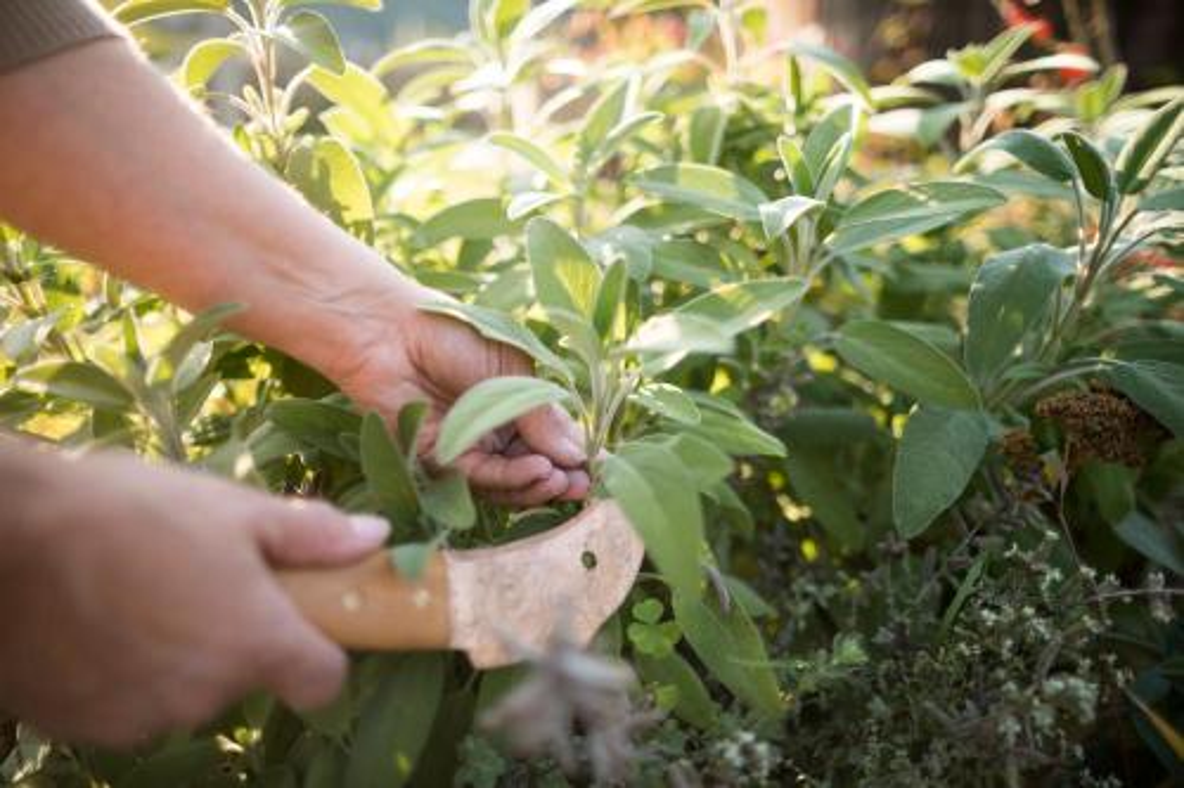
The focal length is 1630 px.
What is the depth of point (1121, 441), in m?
0.882
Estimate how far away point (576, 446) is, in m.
0.819
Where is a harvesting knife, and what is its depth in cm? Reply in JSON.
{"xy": [484, 592], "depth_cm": 71.1}
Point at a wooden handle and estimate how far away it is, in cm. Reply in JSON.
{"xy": [375, 604], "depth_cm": 68.6}
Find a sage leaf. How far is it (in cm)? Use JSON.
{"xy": [908, 214], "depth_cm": 88.1}
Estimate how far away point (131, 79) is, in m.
0.781
